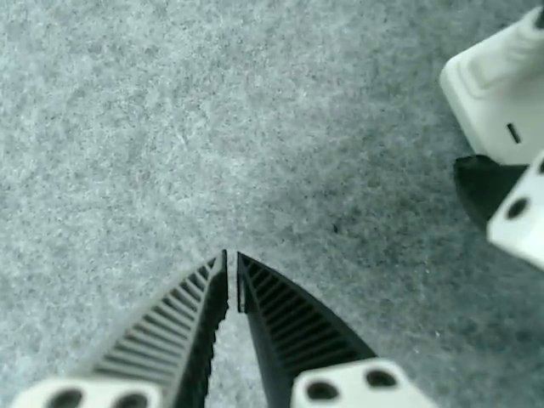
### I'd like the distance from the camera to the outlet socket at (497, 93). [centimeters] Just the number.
11.3

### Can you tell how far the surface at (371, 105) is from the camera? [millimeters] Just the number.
127

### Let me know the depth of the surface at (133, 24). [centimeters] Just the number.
13.9

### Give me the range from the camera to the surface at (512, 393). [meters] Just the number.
0.127

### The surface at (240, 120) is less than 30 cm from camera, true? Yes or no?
Yes

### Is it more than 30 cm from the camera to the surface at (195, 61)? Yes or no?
No

